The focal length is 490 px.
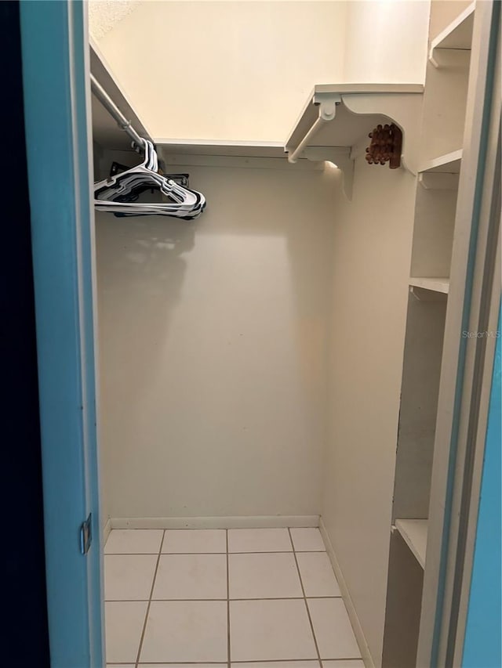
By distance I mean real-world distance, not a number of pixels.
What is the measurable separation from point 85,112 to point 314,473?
2397 millimetres

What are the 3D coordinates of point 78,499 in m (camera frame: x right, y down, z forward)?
(-0.28, 0.27, 0.81)

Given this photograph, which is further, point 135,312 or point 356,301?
point 135,312

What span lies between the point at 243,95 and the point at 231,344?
1.28 metres

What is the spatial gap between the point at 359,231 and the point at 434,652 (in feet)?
5.14

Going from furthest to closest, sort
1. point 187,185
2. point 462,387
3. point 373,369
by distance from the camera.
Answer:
1. point 187,185
2. point 373,369
3. point 462,387

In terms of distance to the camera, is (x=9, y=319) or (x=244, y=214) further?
(x=244, y=214)

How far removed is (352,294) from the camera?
7.23 ft

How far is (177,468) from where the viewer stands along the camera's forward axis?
9.00 ft

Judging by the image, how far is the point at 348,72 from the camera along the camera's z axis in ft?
7.59

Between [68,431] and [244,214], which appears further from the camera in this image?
[244,214]

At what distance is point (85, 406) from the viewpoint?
32.3 inches

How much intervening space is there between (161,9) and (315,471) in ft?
8.26

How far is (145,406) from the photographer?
2.67 m

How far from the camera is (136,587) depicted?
7.41ft

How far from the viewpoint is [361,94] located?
4.78ft

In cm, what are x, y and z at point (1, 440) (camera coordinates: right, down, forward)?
(-40, 17, 79)

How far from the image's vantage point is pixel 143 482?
274cm

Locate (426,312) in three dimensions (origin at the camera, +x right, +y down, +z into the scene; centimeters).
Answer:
(53, -6, 149)

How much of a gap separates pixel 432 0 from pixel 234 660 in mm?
2318

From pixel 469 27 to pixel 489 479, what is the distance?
1.08 m

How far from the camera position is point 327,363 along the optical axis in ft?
8.81

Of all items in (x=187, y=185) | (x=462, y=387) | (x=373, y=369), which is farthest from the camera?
(x=187, y=185)
